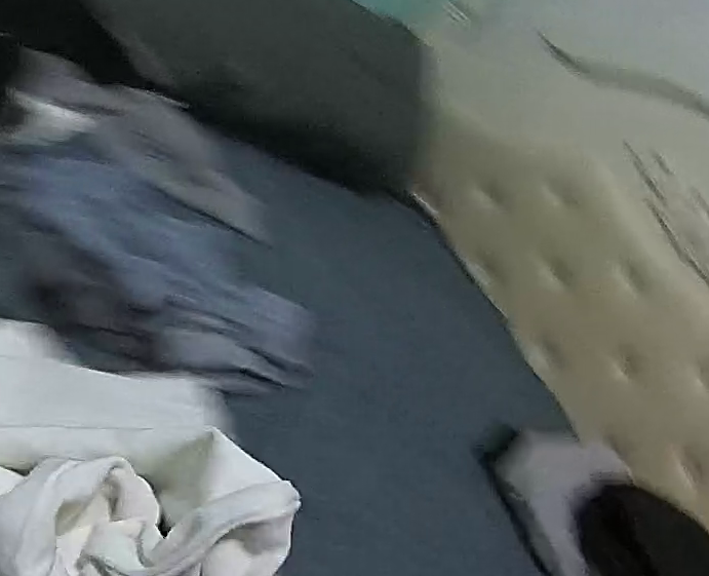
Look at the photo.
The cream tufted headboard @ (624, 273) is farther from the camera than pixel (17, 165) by 23 inches.
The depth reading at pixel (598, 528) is 25 inches.
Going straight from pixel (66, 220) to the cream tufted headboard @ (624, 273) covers 36 inches.
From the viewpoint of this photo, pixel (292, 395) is 20 inches away.
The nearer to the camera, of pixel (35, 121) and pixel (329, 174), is pixel (35, 121).
